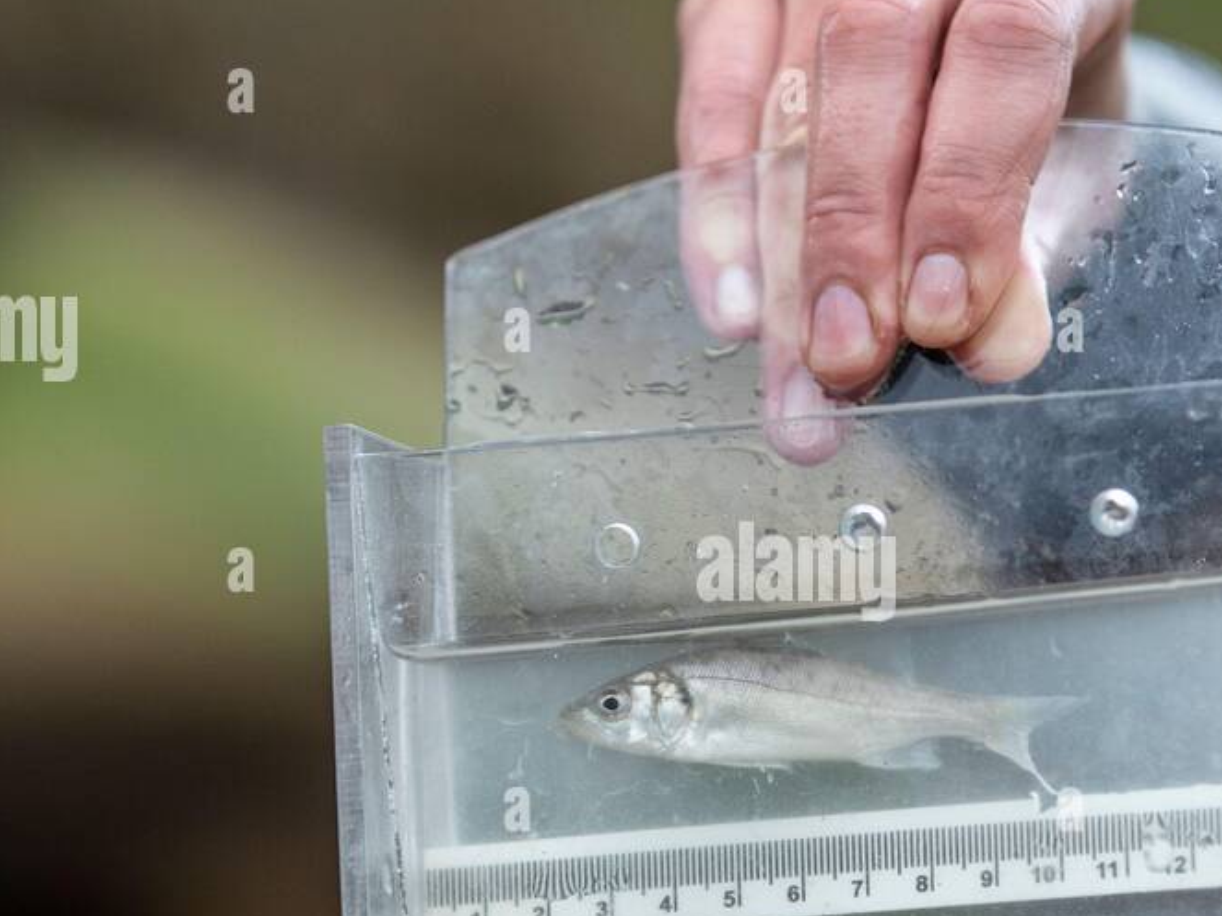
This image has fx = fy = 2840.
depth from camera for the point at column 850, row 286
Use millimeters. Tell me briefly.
Estimated at 461 mm.
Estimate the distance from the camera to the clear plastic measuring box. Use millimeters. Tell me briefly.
Close to 446 mm.
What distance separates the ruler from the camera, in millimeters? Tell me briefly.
Close to 443 mm.
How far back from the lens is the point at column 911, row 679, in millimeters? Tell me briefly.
About 444 mm from the camera.
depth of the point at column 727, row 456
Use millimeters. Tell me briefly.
Roughly 453 mm from the viewpoint.
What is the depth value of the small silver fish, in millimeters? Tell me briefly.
About 443 mm from the camera.
